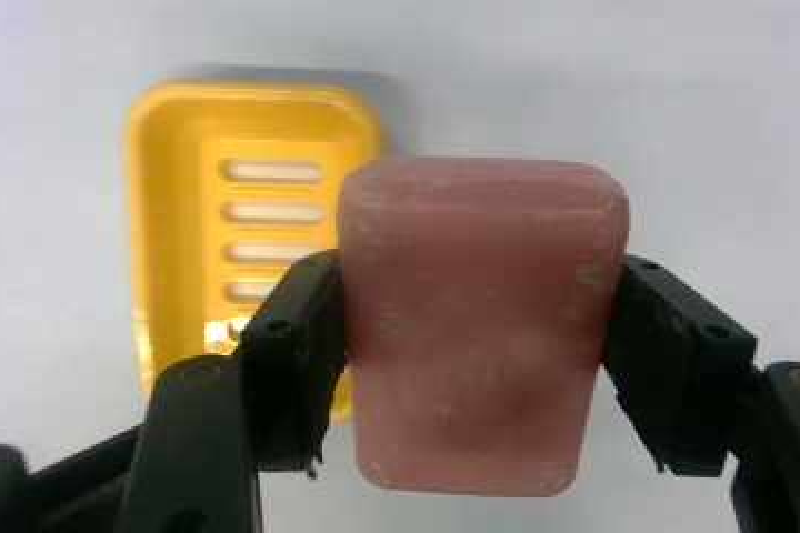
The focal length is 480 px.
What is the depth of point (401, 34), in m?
0.20
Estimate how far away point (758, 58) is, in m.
0.21
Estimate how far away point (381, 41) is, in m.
0.20
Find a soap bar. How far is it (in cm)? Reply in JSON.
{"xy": [485, 238], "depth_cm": 7.5}
